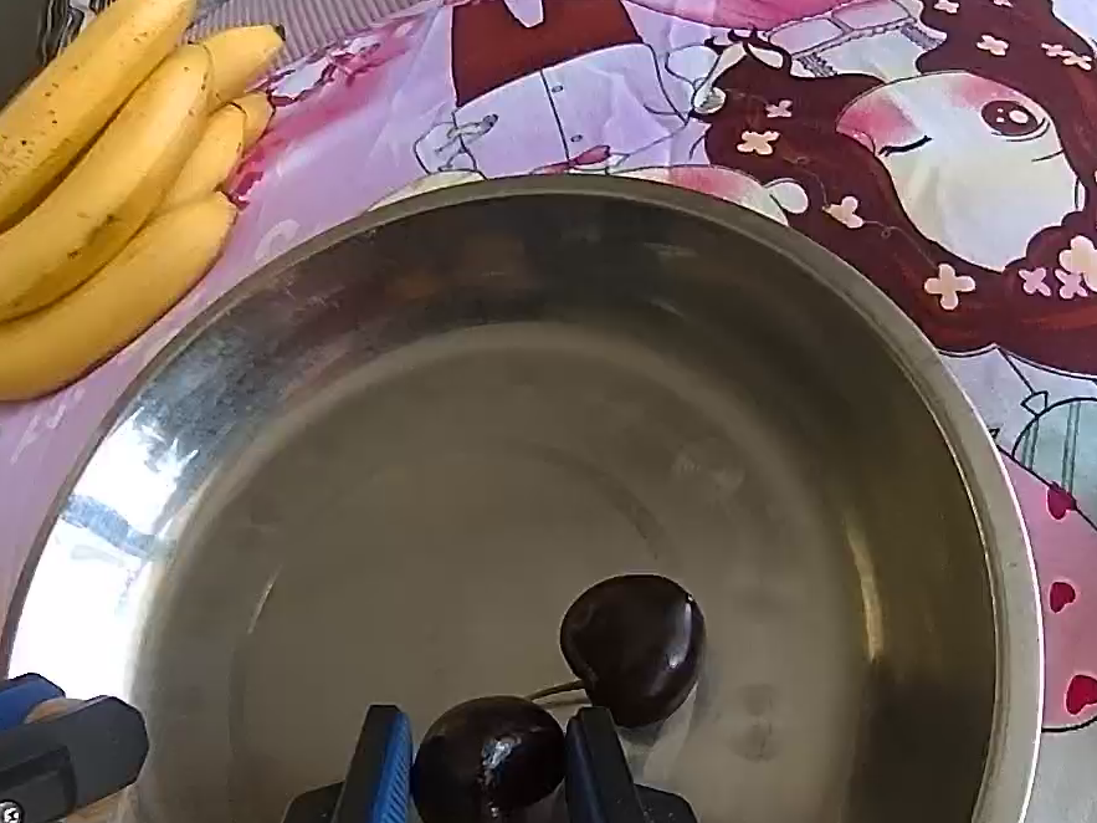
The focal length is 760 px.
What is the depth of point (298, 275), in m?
0.20
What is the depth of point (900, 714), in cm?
11.7
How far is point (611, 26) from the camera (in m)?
0.27
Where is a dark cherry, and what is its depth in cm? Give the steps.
Pixel: (634, 634)
Edge pixels: (597, 585), (680, 703)
Span in the image = sqrt((680 - 597)^2 + (703 - 585)^2) = 144 px
Physical span ≈ 2.6 cm
Depth = focal length * physical span / span in the image = 760 * 2.6 / 144 = 13.7 cm
